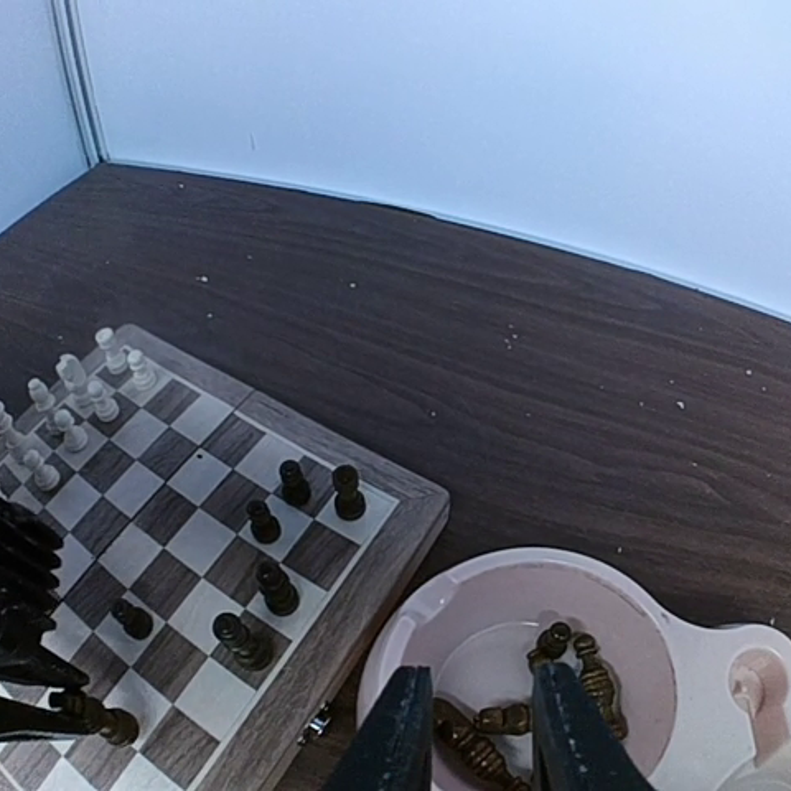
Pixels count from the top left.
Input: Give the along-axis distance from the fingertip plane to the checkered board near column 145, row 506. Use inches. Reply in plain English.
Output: Ignoring sideways offset, the checkered board near column 145, row 506 is ahead of the fingertips along the approach axis by 6.3 in.
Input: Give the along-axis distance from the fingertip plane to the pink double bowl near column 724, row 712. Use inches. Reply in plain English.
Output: Ignoring sideways offset, the pink double bowl near column 724, row 712 is ahead of the fingertips along the approach axis by 2.6 in.
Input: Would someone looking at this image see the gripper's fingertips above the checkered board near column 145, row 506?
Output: No.
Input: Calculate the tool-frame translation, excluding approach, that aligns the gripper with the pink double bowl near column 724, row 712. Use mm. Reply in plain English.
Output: The in-plane displacement from the gripper axis to the pink double bowl near column 724, row 712 amounts to 109 mm right and 124 mm down.
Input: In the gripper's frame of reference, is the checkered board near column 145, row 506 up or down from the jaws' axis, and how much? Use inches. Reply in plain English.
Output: The up/down move of the end effector in its own frame that lines it up with the checkered board near column 145, row 506 is 3.2 in down.
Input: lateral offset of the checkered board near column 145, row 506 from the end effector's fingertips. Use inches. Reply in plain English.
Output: Seen from the wrist camera, the checkered board near column 145, row 506 is offset from the fingertips by 7.4 in left.
